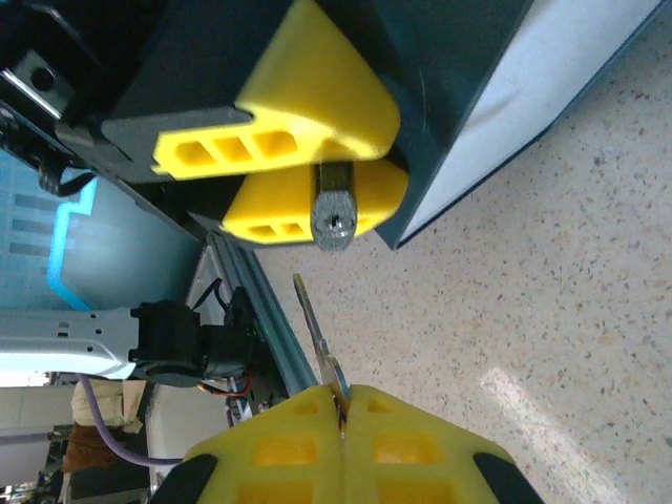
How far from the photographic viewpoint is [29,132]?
14.9 cm

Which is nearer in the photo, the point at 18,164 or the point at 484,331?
the point at 484,331

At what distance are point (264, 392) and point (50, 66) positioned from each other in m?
0.424

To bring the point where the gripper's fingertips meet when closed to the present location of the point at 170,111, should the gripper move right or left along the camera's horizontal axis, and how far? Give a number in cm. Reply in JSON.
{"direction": "left", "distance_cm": 4.0}

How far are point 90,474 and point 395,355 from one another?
3.274 m

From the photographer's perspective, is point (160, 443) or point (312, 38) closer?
point (312, 38)

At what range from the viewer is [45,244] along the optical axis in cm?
66.1

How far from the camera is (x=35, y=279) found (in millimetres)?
686

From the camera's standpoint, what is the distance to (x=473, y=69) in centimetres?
9.1

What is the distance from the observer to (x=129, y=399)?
0.979m

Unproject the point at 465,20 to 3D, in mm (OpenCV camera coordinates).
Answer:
(26, -48, 83)

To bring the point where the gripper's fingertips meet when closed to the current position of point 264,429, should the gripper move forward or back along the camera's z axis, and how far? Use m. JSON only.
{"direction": "back", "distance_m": 0.022}

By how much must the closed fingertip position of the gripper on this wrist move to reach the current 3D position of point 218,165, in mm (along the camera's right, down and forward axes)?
(-34, -59, 19)

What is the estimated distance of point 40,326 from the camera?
0.377 metres

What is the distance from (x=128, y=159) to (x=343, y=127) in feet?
0.200

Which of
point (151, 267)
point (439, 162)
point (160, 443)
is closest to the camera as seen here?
point (439, 162)

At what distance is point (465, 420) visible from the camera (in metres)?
0.260

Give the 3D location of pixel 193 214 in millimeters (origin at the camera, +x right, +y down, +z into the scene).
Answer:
(-52, -15, 150)

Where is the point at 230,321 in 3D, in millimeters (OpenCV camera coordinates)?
(-149, 91, 572)

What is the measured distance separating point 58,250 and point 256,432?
755 mm

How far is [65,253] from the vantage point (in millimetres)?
683

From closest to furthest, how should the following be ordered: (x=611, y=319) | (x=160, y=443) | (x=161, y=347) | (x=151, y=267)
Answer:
(x=611, y=319) → (x=161, y=347) → (x=151, y=267) → (x=160, y=443)

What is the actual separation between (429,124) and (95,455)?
11.112 ft

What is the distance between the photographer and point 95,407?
39.7 centimetres

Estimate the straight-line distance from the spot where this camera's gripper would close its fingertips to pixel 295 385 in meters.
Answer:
0.357

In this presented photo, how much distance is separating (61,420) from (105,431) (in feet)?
20.111

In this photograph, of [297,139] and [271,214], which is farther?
[271,214]
